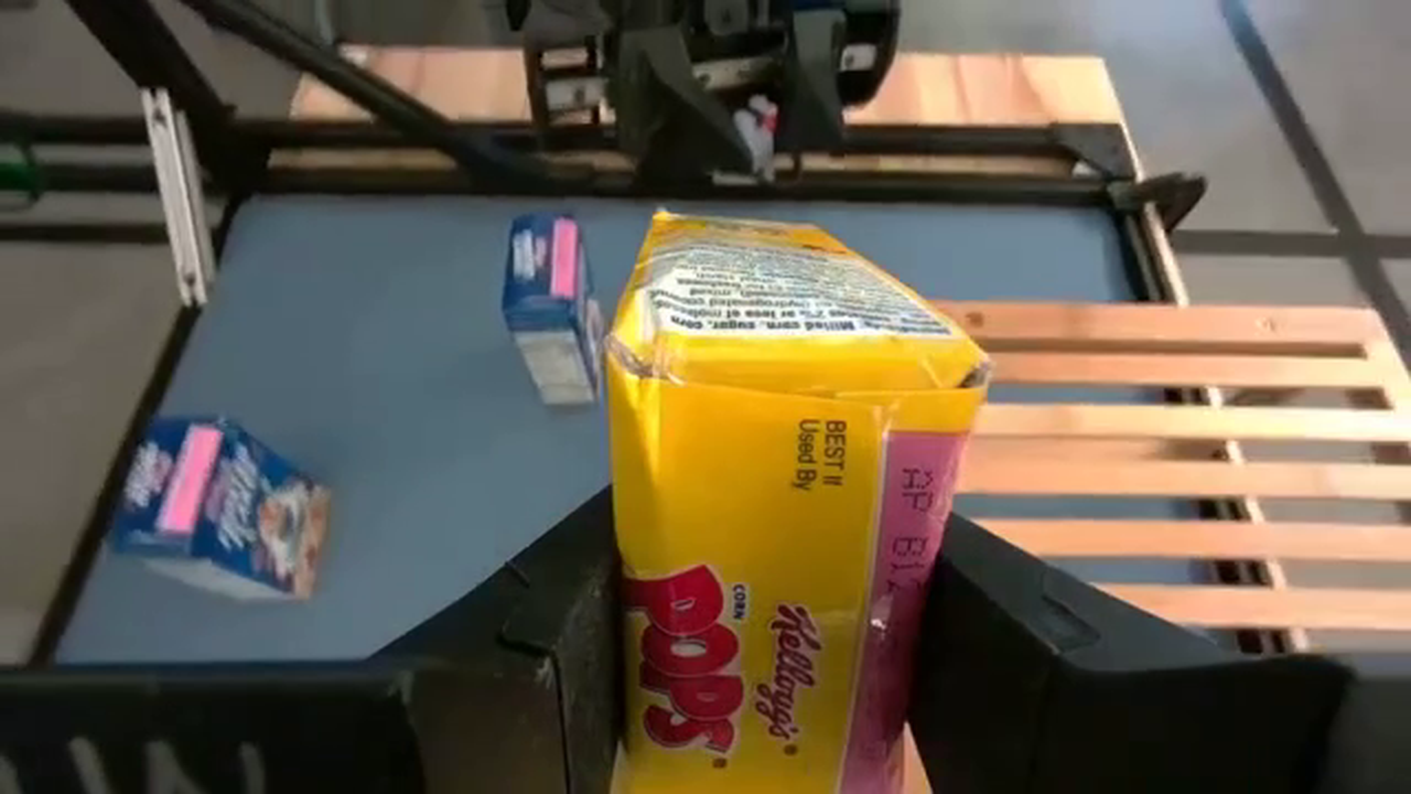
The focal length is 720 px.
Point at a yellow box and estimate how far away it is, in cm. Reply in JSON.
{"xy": [770, 508], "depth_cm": 7.2}
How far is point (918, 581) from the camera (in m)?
0.077
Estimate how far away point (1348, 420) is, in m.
0.319
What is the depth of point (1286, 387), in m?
0.328
